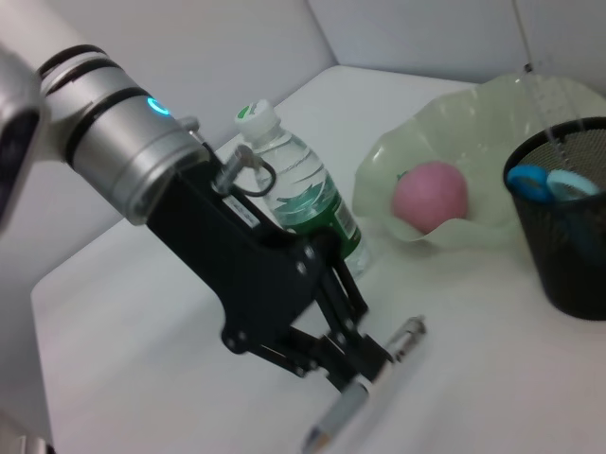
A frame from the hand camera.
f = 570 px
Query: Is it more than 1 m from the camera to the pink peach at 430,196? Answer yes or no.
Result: No
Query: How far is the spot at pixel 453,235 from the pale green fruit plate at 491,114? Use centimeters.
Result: I'd say 17.3 cm.
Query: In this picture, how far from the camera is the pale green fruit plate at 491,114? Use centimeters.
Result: 55.4 cm.
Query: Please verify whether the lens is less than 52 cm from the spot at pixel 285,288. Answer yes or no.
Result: Yes
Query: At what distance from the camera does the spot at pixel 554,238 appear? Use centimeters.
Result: Looks like 34.5 cm.
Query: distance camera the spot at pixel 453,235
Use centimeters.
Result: It's 44.2 cm away.
